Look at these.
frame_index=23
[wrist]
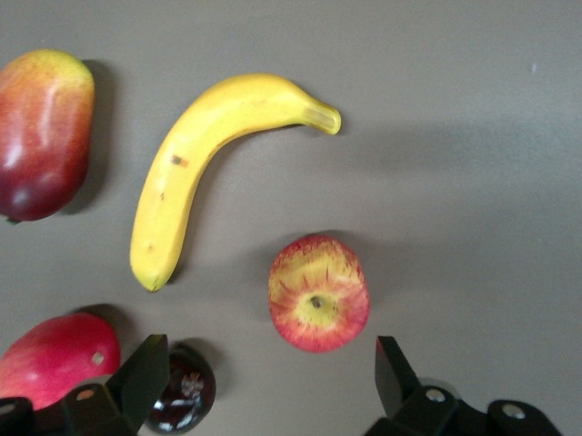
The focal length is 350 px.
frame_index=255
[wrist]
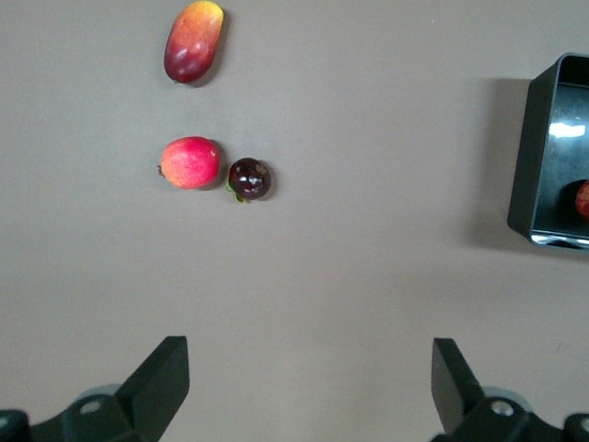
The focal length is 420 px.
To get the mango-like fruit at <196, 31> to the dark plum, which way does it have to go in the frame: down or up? Down
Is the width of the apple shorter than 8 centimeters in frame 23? Yes
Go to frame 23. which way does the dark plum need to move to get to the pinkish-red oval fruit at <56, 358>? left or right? Left
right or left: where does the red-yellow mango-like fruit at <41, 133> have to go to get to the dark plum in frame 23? Right
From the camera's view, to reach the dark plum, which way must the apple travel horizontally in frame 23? Left
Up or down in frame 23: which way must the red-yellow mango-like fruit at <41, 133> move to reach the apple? Down
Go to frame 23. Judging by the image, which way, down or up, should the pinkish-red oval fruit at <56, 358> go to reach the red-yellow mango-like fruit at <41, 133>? Up
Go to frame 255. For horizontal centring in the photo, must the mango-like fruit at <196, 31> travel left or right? Right
